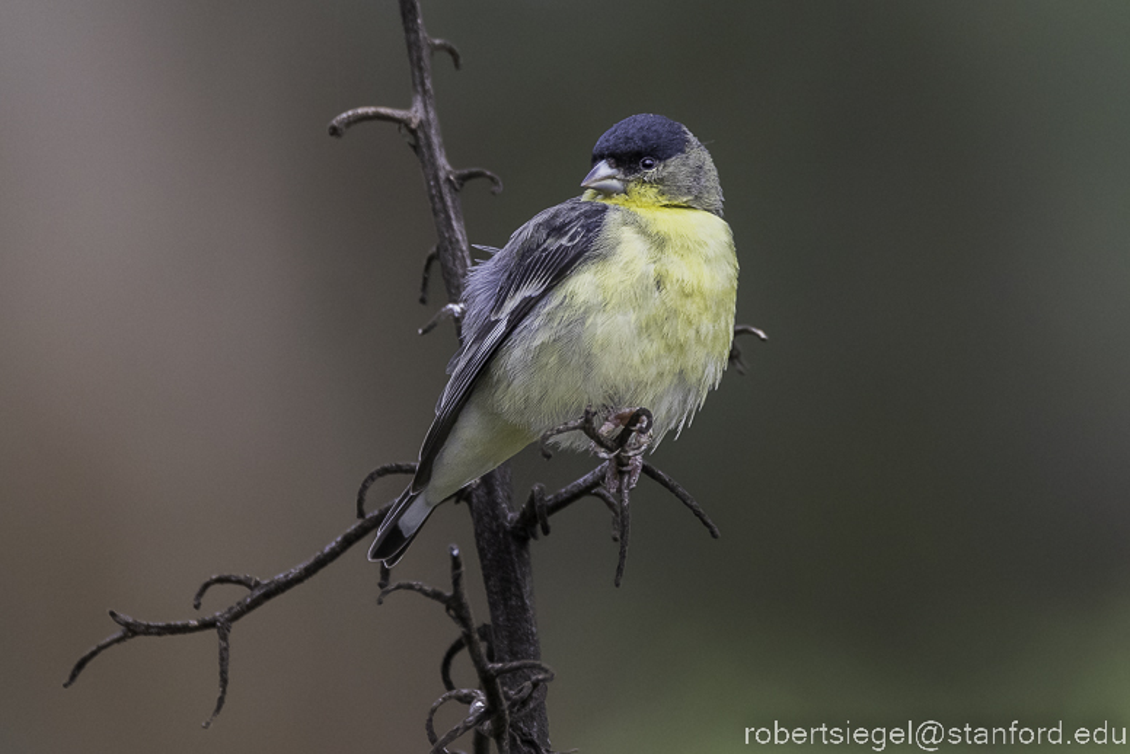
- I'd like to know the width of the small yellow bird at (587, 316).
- 4.8 centimetres
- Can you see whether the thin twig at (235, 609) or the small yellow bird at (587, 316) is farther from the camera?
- the small yellow bird
